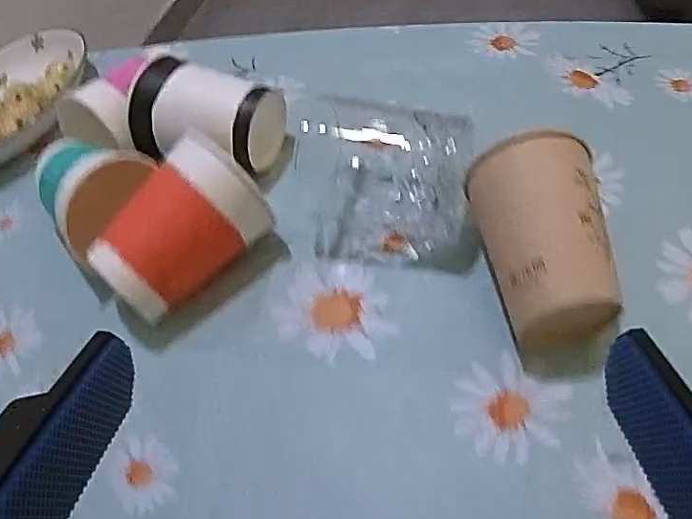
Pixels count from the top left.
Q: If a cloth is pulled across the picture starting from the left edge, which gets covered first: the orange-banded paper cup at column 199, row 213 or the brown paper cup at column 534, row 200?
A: The orange-banded paper cup
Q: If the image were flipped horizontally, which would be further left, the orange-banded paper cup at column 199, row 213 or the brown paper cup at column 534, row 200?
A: The brown paper cup
